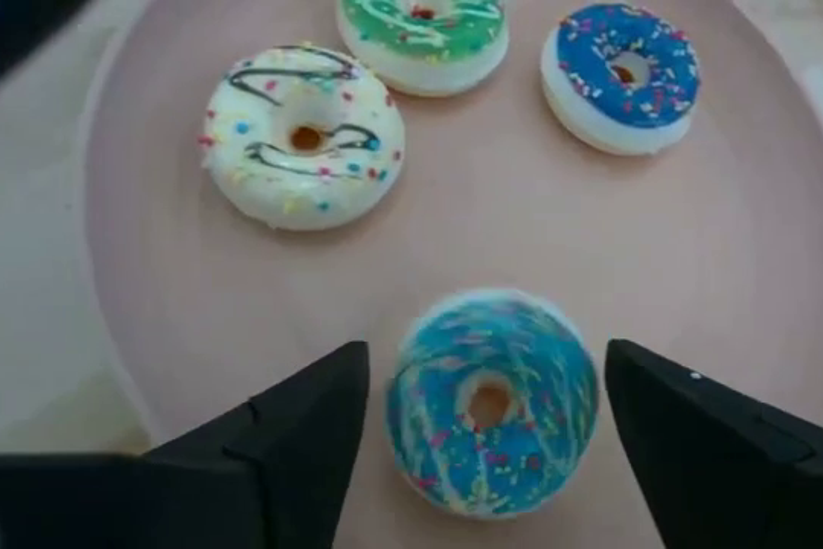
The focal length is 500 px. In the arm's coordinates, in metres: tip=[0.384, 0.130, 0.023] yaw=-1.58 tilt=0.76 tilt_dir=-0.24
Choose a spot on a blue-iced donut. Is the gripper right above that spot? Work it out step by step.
Blue-iced donut: at (488, 404)
Where the gripper would land: (492, 366)
Error right in the picture: about -0.002 m
Error up in the picture: about -0.009 m
Picture right, in the arm's axes = (cos(yaw), sin(yaw)) = (cos(-1.58), sin(-1.58)) = (-0.009, -1.000)
Picture up, in the arm's axes = (-sin(yaw), cos(yaw)) = (1.000, -0.009)
Move = error right * picture right + error up * picture up = -0.002 * (-0.009, -1.000) + (-0.009) * (1.000, -0.009) = (-0.009, 0.002) m
New position = tip + move = (0.384, 0.130) + (-0.009, 0.002) = (0.375, 0.132) m
Length of the move = sqrt((-0.009)^2 + 0.002^2) = 0.009 m
Lined up (within 0.02 m)? 0.009 < 0.02, so yes
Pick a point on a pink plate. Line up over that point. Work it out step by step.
Pink plate: at (749, 305)
Where the gripper would land: (492, 366)
Error right in the picture: about 0.077 m
Error up in the picture: about 0.022 m
Picture right, in the arm's axes = (cos(yaw), sin(yaw)) = (cos(-1.58), sin(-1.58)) = (-0.009, -1.000)
Picture up, in the arm's axes = (-sin(yaw), cos(yaw)) = (1.000, -0.009)
Move = error right * picture right + error up * picture up = 0.077 * (-0.009, -1.000) + 0.022 * (1.000, -0.009) = (0.021, -0.077) m
New position = tip + move = (0.384, 0.130) + (0.021, -0.077) = (0.405, 0.053) m
Length of the move = sqrt(0.021^2 + (-0.077)^2) = 0.080 m
Lined up before the move (within 0.02 m)? 0.080 >= 0.02, so no
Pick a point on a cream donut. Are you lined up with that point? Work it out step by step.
Cream donut: at (305, 136)
Where the gripper would land: (492, 366)
Error right in the picture: about -0.045 m
Error up in the picture: about 0.053 m
Picture right, in the arm's axes = (cos(yaw), sin(yaw)) = (cos(-1.58), sin(-1.58)) = (-0.009, -1.000)
Picture up, in the arm's axes = (-sin(yaw), cos(yaw)) = (1.000, -0.009)
Move = error right * picture right + error up * picture up = -0.045 * (-0.009, -1.000) + 0.053 * (1.000, -0.009) = (0.053, 0.045) m
New position = tip + move = (0.384, 0.130) + (0.053, 0.045) = (0.437, 0.175) m
Length of the move = sqrt(0.053^2 + 0.045^2) = 0.070 m
Lined up (within 0.02 m)? 0.070 >= 0.02, so no
